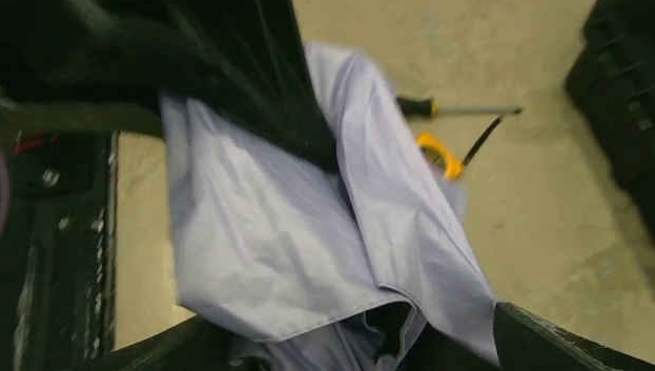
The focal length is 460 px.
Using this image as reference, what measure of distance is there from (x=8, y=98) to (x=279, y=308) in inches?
3.29

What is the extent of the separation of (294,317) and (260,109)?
6.6 cm

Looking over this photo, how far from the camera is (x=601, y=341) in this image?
39.3cm

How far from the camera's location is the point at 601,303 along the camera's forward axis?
40.5 centimetres

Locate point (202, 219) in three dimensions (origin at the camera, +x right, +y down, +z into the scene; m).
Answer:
(-0.035, 0.010, 0.132)

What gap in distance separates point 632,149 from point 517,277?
0.165 m

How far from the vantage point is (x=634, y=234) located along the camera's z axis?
1.408ft

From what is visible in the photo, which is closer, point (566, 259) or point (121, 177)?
point (566, 259)

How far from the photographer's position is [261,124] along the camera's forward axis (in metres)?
0.151

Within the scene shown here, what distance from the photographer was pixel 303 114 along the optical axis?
16.6cm

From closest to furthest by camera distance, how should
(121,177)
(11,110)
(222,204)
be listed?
(11,110) → (222,204) → (121,177)

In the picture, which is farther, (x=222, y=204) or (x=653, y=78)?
(x=653, y=78)

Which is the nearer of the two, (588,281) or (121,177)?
(588,281)

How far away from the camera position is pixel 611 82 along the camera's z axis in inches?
15.73

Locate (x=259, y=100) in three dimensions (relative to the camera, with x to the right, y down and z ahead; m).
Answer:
(-0.022, -0.027, 0.149)

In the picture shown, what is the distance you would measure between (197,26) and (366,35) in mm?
435

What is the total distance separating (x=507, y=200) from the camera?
0.451m

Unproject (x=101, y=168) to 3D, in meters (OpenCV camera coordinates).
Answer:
(-0.227, -0.017, 0.483)

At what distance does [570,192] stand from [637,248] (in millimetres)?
83

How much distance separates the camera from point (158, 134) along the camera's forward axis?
0.157m

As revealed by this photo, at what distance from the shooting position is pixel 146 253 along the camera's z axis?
1.472 ft

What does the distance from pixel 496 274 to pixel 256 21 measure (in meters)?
0.353

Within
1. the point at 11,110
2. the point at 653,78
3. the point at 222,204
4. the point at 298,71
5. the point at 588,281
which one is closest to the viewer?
the point at 11,110
